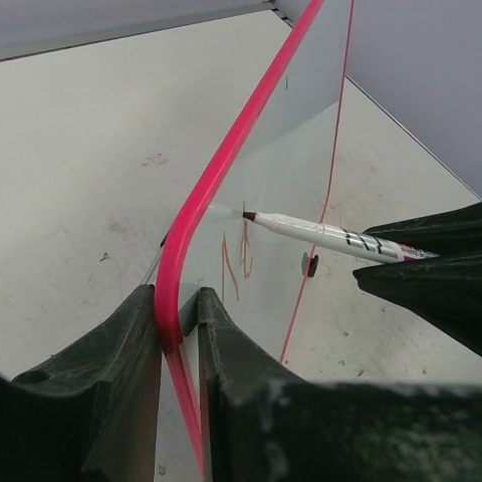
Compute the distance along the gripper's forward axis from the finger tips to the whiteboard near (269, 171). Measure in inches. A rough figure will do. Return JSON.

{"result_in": 3}

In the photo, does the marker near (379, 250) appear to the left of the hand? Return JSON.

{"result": false}

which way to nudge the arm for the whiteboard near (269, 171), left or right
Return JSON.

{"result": "right"}

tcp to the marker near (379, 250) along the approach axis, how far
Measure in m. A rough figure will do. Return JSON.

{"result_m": 0.03}

